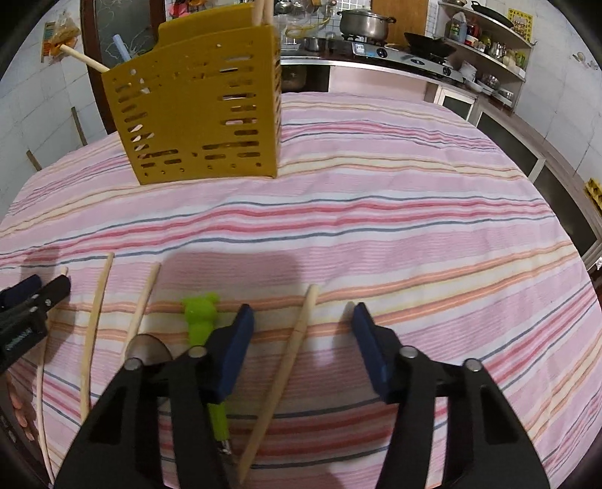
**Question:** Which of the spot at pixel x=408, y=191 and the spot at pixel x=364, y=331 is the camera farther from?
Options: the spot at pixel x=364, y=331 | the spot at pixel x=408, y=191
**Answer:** the spot at pixel x=408, y=191

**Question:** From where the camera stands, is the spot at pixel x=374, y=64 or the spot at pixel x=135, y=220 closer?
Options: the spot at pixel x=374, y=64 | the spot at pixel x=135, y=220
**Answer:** the spot at pixel x=135, y=220

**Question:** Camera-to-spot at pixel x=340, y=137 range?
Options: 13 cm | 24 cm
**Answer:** 24 cm

